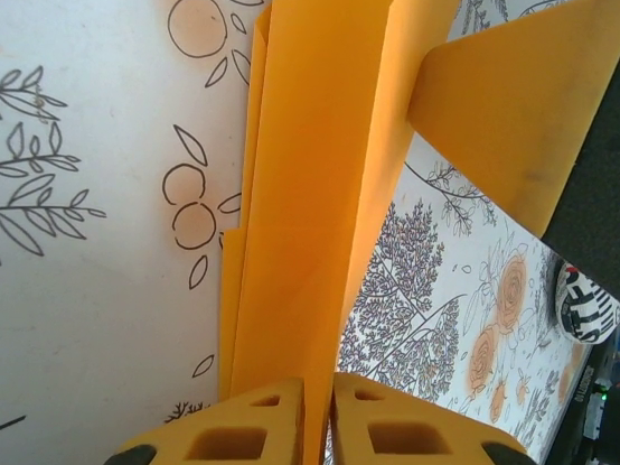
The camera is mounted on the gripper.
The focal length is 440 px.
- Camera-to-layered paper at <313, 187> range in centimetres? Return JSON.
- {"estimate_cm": 8.2}
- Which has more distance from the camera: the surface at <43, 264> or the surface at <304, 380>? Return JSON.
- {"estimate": "surface at <304, 380>"}
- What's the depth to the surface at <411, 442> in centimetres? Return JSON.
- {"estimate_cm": 7.2}
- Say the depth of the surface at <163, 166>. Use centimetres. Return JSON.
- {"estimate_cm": 7.9}
